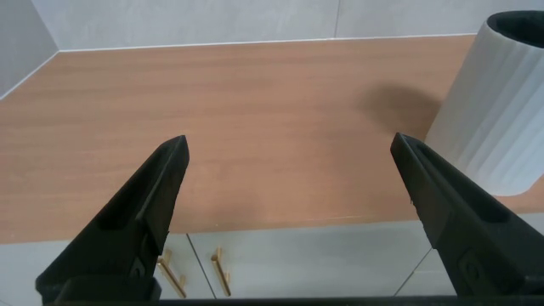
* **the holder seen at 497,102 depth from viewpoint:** 31 centimeters
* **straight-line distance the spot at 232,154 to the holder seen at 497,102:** 35 centimeters
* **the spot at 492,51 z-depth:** 30 centimeters
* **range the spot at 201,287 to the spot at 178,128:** 30 centimeters
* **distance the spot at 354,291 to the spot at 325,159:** 37 centimeters
